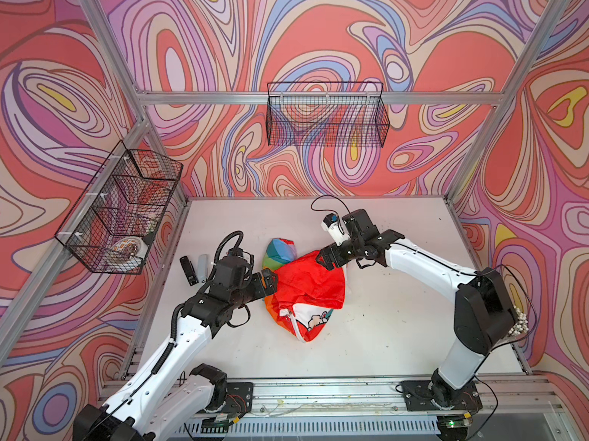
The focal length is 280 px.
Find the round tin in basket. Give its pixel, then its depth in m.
(129, 251), 0.717 m
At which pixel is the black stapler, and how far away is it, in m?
(188, 269), 0.966 m
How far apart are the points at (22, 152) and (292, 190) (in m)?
0.86
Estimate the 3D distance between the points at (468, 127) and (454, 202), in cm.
35.5
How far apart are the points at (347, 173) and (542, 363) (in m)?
0.88
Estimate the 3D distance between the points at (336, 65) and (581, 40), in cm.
60.0
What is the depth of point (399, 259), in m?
0.60
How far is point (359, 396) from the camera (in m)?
0.77
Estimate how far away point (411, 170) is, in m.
1.16
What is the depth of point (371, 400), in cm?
75.7
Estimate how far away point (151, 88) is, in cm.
89.6
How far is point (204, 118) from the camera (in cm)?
98.2
